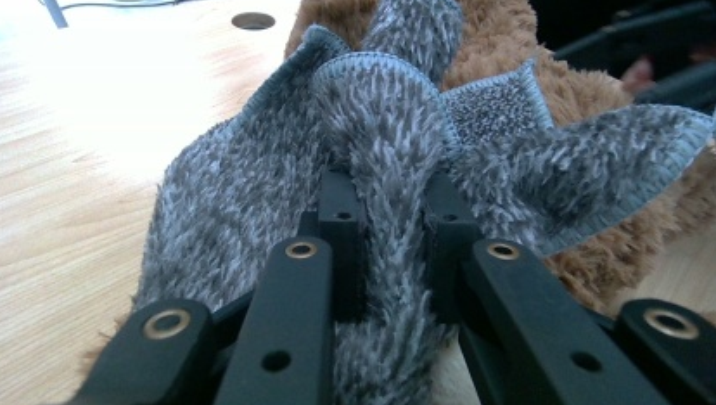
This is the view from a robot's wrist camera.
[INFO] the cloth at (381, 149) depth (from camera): 9.5 cm
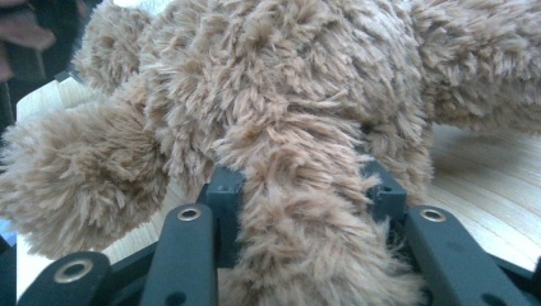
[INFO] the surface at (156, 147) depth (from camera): 11.4 cm
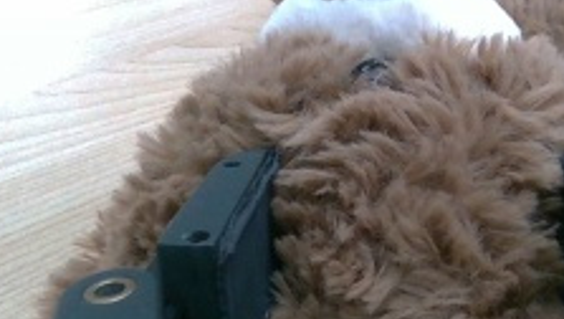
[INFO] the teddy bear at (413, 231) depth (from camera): 8.7 cm
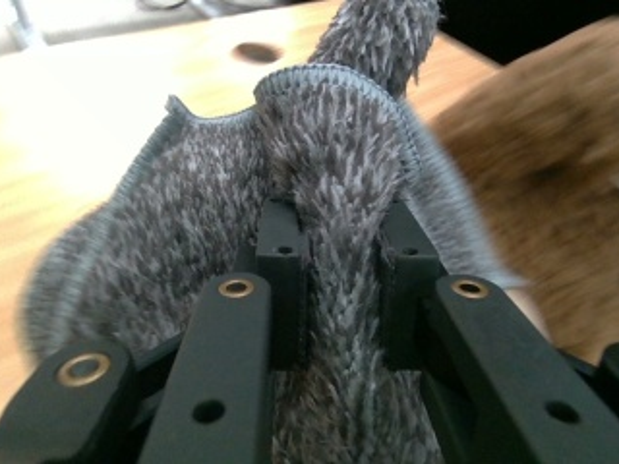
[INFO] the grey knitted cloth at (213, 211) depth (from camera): 11.0 cm
